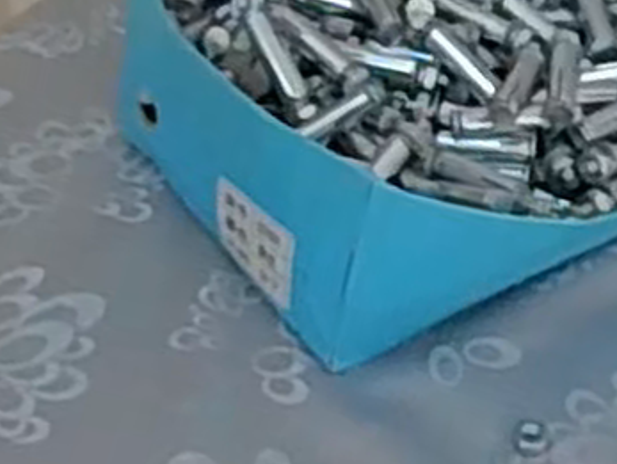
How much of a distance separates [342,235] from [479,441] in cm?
9.8

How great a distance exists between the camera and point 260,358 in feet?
1.848

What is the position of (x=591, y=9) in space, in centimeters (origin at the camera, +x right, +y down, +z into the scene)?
(12.5, -9.9, 59.1)

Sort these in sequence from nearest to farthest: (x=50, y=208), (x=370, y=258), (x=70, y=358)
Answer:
(x=370, y=258), (x=70, y=358), (x=50, y=208)

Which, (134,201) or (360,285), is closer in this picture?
(360,285)

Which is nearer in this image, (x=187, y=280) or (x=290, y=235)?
(x=290, y=235)

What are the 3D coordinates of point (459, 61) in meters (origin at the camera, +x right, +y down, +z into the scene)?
(0.063, -0.072, 0.566)

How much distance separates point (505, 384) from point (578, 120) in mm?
111

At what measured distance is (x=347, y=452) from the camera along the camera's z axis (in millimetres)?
529

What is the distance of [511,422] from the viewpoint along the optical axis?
1.741 feet

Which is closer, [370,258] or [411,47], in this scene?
[370,258]

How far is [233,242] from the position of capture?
567 millimetres

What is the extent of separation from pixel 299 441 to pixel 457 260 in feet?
0.308

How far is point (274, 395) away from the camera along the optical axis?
549 mm

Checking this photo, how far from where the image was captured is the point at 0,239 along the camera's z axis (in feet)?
2.018

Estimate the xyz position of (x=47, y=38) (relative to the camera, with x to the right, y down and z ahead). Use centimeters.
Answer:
(-13.5, -10.1, 71.4)

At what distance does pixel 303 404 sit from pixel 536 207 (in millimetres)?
122

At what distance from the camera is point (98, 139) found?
659mm

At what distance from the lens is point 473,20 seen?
583mm

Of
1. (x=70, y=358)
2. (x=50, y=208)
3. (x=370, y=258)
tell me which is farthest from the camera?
(x=50, y=208)

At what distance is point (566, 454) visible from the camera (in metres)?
0.517

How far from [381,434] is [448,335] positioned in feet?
0.182

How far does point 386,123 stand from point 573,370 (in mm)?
126
